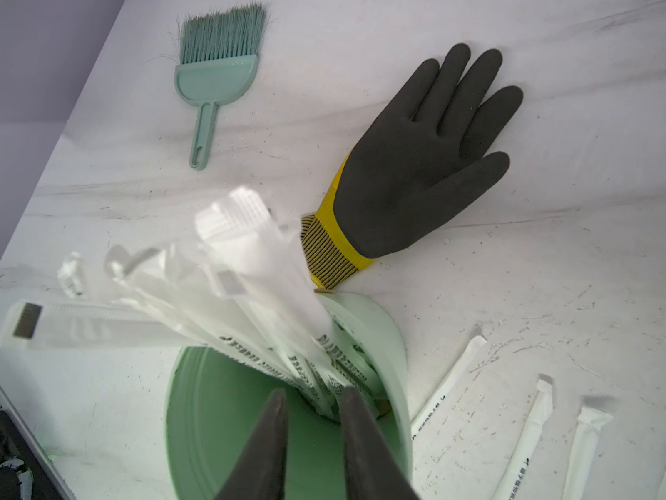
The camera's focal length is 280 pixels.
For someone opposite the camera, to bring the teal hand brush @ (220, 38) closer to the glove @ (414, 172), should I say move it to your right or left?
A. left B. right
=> A.
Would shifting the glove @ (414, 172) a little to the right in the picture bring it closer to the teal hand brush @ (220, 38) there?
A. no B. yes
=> A.
